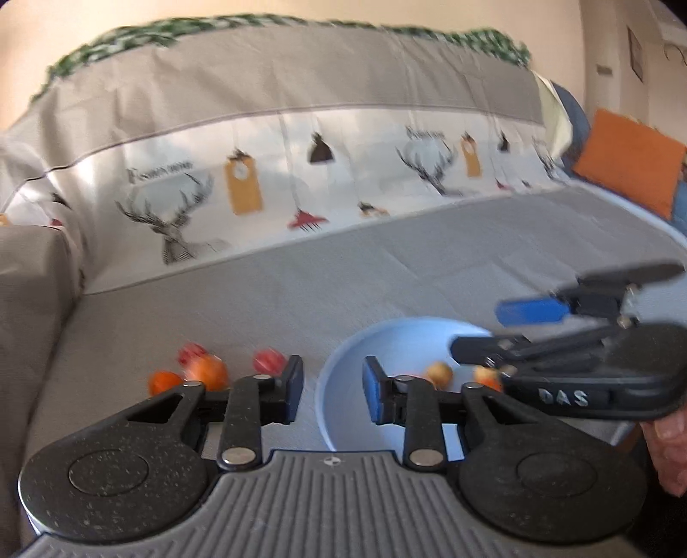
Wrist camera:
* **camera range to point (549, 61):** 0.890 meters
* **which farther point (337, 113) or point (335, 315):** Point (337, 113)
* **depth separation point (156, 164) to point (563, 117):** 0.408 meters
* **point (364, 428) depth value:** 0.241 meters
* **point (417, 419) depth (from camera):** 0.076 meters
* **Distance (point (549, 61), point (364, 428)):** 1.568 meters
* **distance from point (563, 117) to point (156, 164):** 1.389 meters
